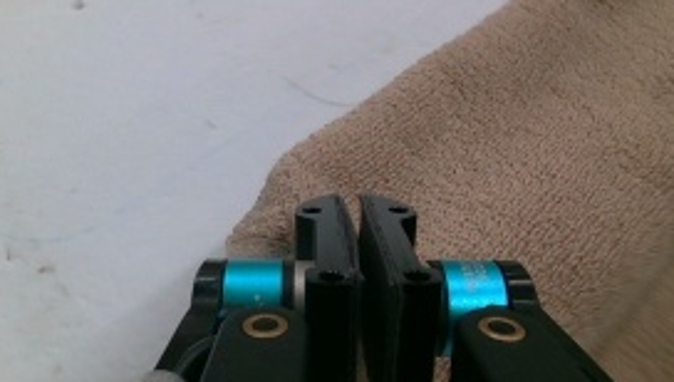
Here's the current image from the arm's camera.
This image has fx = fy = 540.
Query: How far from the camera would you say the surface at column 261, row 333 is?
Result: approx. 0.069 metres
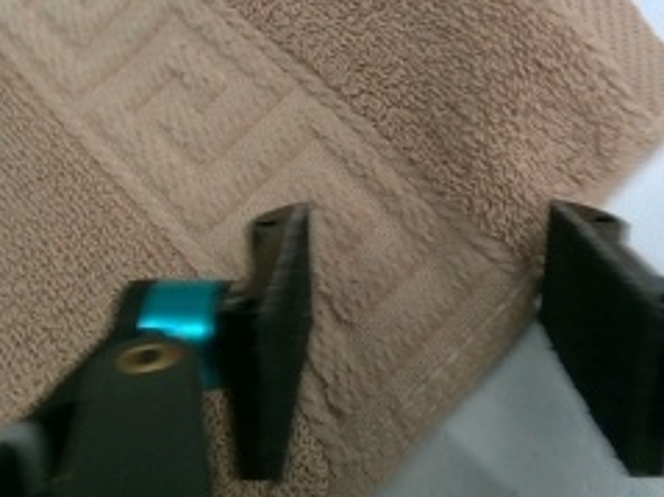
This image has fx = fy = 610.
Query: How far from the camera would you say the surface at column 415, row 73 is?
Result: approx. 0.108 metres
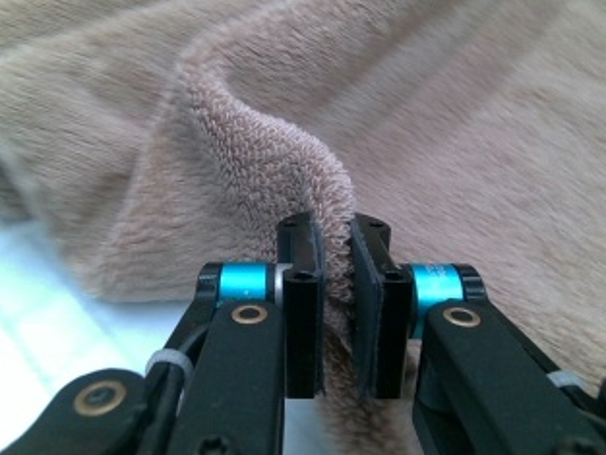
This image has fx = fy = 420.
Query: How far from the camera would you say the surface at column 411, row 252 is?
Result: approx. 0.122 metres
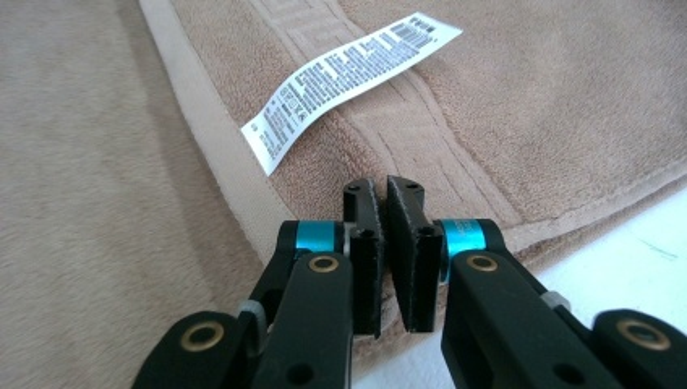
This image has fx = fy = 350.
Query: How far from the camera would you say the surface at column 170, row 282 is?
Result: approx. 0.147 metres
